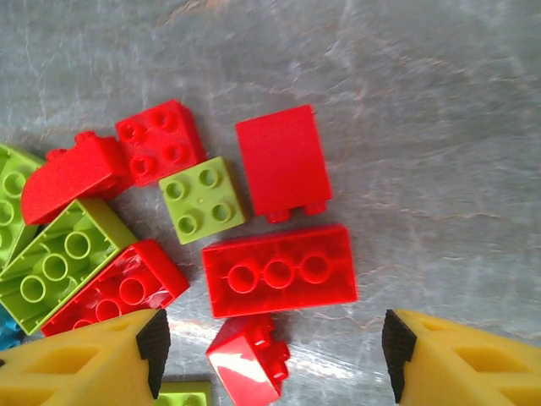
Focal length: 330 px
what's the in-plane offset to the lime green brick at column 187, row 393 from the tool tip's line
Reply in plain English. -> Translate 4.4 centimetres left and 8.6 centimetres down.
how far the lime green lego at column 87, row 236 from gripper fingers
Reply in plain English. -> 10.6 centimetres away.
what's the forward distance to the lime green brick at column 187, row 393 from the fingertips along the gripper's pointing direction
Reply in plain English. -> That'd be 3.6 centimetres.
